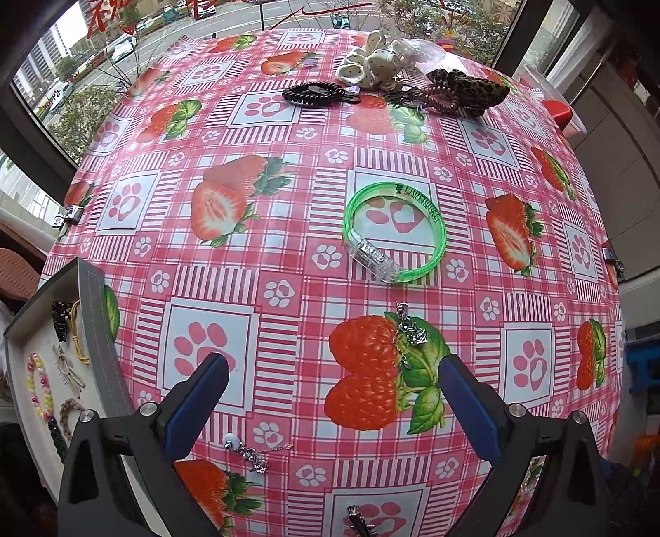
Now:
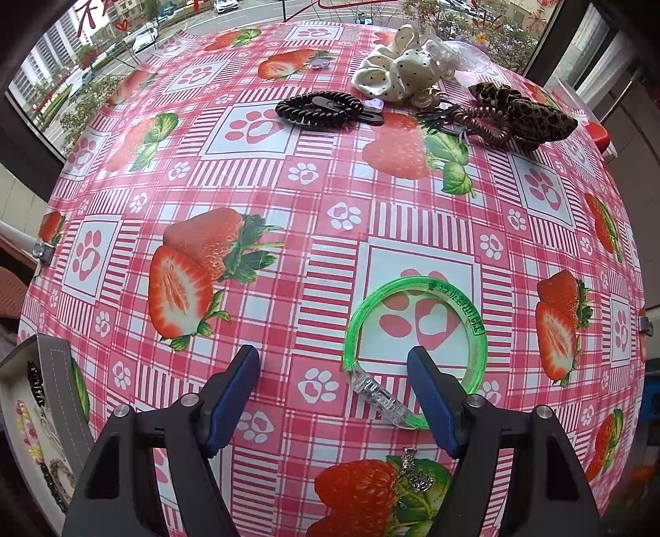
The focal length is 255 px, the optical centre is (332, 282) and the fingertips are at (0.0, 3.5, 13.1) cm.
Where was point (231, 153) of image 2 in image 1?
[251, 123]
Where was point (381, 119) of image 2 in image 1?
[358, 99]
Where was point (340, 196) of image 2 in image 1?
[332, 145]
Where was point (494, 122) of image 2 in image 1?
[446, 97]
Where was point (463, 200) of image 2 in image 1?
[419, 147]
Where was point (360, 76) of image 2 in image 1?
[341, 71]
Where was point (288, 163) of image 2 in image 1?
[294, 128]
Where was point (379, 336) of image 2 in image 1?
[366, 223]
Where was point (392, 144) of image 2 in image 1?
[367, 115]
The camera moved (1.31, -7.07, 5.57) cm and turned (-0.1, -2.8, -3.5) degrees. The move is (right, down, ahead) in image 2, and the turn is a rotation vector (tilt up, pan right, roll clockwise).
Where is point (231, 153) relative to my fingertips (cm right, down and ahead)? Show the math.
In image 1: (251, 123)
Lens distortion: significant, but it mostly cancels in the depth
With the camera's turn undone = (251, 123) rotated by (0.1, 2.8, 3.5) degrees = (274, 120)
Shift in x = 274 - 231 = 43 px
Pixels from centre = 274 - 332 = -58 px
Depth = (focal length × move right - pixels from centre × move ahead) / shift = (255 × 1.31 - (-58) × 5.57) / 43 = (334.05 - (-323.06)) / 43 = 657.11 / 43 = 15.3 cm
Right of the camera ≈ -7.2 cm
Down from the camera ≈ -9.1 cm
Offset = (right, down, depth) - fingertips = (-7.2, -9.1, 15.3) - (0.0, 3.5, 13.1) = (-7.2, -12.6, 2.2) cm
Between the fingers? no
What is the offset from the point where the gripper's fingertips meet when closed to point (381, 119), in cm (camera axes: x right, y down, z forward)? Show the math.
In image 1: (358, 99)
Lens distortion: too large to triangulate
Estimated depth ≈ 17.1 cm
Right of the camera ≈ 3.9 cm
Down from the camera ≈ -13.0 cm
Offset = (right, down, depth) - fingertips = (3.9, -13.0, 17.1) - (0.0, 3.5, 13.1) = (3.9, -16.5, 4.0) cm
Between the fingers? no
